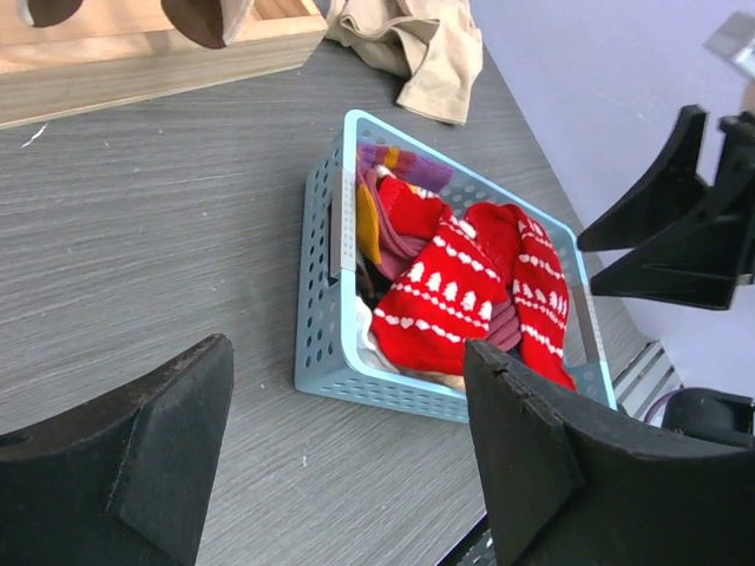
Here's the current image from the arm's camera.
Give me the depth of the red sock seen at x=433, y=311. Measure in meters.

That's 0.346 m.

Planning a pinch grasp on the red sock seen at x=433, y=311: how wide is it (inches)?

Around 2.8 in across.

